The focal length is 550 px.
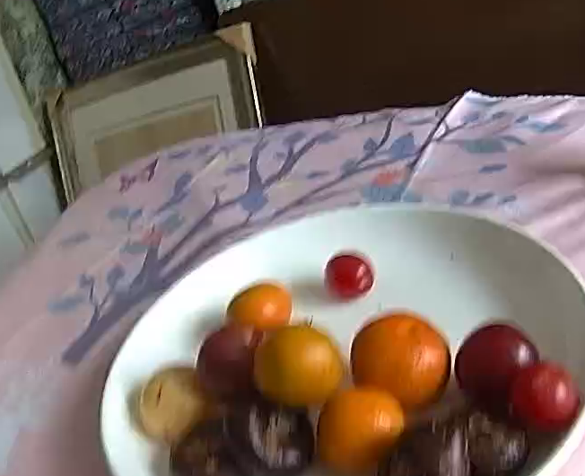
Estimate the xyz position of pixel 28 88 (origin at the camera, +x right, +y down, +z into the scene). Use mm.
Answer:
(-760, -474, 1467)

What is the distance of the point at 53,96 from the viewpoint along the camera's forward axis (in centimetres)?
146.9

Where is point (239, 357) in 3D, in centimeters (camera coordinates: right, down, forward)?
(-2.4, 5.3, 24.2)

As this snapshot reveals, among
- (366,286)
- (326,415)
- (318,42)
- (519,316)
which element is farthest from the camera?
(318,42)

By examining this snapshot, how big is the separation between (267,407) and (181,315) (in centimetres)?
13.2

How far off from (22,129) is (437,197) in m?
1.39

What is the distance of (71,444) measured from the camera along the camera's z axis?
0.974 feet

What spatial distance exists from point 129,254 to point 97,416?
0.22 metres

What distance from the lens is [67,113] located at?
1.45 m

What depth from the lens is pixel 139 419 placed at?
0.27 metres

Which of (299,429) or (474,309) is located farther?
(474,309)

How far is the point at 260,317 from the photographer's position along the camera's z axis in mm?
299

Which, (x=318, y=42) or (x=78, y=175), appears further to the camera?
(x=78, y=175)

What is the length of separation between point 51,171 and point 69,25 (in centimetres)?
45.2

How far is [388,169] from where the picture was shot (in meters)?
0.50

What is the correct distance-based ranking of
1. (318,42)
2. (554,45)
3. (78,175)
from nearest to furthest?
(554,45) → (318,42) → (78,175)

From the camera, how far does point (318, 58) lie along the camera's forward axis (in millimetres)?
1209

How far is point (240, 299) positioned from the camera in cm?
30.8

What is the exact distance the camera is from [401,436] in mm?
193

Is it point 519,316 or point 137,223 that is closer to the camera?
point 519,316

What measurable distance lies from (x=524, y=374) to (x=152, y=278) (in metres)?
0.32

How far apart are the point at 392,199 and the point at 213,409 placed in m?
0.26

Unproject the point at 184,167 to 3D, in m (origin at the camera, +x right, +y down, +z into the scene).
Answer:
(-0.129, -0.088, 0.663)
